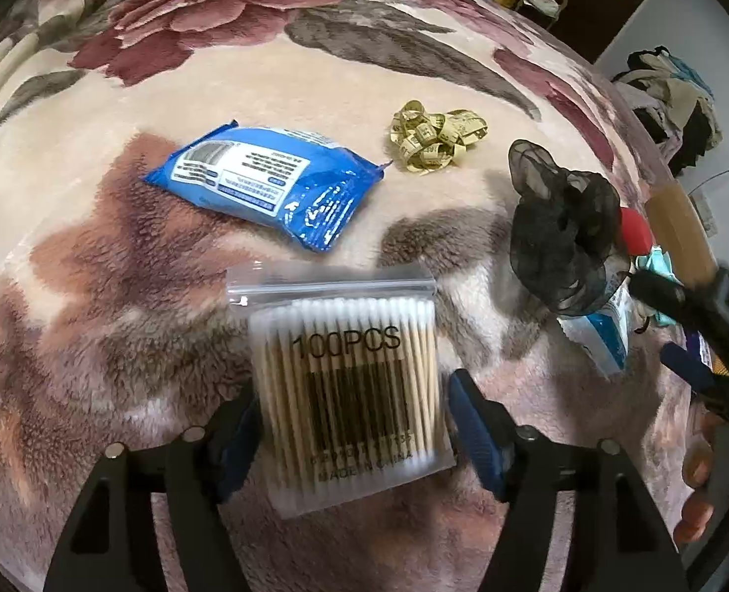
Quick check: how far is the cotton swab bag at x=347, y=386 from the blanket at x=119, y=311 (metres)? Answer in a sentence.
Going straight from the cotton swab bag at x=347, y=386 to the blanket at x=119, y=311 covers 0.109 metres.
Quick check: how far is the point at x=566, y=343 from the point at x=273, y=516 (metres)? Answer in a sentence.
Going straight from the point at x=566, y=343 to the point at x=273, y=516 covers 0.180 metres.
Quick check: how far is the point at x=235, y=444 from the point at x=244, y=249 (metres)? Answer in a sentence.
Going straight from the point at x=235, y=444 to the point at x=244, y=249 covers 0.089 metres.
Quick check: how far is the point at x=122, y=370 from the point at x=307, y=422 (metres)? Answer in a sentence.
Going straight from the point at x=122, y=370 to the point at x=307, y=422 covers 0.087 metres.
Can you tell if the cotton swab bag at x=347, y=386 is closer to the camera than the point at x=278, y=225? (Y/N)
Y.
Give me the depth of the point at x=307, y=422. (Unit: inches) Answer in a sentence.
Relative to the camera, the point at x=307, y=422 sits at a depth of 3.4 inches.
